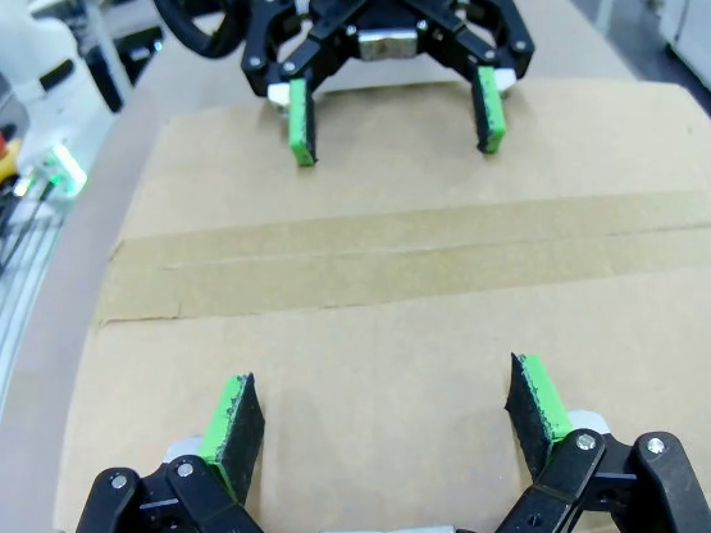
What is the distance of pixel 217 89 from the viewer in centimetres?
48.5

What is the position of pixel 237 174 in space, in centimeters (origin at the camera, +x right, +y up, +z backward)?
(-6.0, 4.6, -22.8)

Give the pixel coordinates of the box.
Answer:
(402, 323)

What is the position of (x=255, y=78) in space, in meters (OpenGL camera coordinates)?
(-0.051, 0.095, -0.218)

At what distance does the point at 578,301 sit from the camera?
0.162 meters

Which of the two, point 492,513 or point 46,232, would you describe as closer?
point 492,513

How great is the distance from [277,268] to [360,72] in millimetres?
343

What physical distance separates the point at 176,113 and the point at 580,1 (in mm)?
2811

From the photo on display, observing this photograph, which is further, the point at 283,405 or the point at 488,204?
the point at 488,204

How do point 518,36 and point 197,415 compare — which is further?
point 518,36

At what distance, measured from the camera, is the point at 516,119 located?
0.753 feet

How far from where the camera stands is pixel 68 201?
599mm

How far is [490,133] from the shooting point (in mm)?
204

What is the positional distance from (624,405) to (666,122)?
180mm

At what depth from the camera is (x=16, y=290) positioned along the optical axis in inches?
20.52

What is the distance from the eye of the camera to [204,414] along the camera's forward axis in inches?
6.08

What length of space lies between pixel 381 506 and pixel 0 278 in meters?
0.671

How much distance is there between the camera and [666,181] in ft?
0.631
